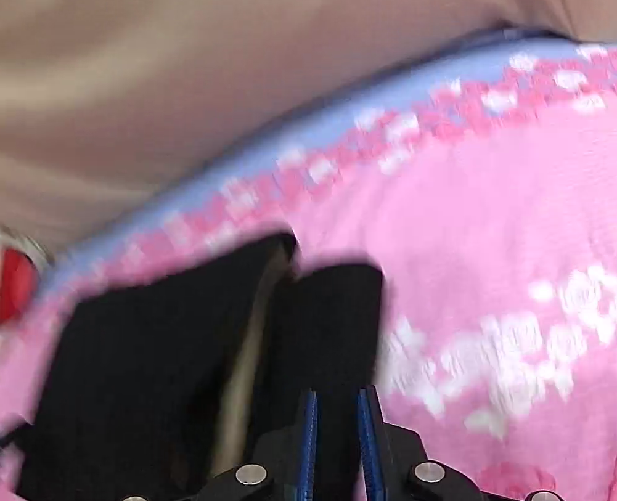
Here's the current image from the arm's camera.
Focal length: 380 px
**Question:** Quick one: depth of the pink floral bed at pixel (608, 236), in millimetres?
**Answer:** 171 millimetres

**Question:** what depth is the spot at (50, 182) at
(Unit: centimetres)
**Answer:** 54.4 centimetres

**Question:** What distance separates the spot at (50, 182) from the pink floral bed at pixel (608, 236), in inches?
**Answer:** 28.7 inches

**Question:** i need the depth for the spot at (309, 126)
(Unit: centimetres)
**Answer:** 47.5 centimetres

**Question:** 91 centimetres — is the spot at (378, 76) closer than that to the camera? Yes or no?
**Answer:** yes

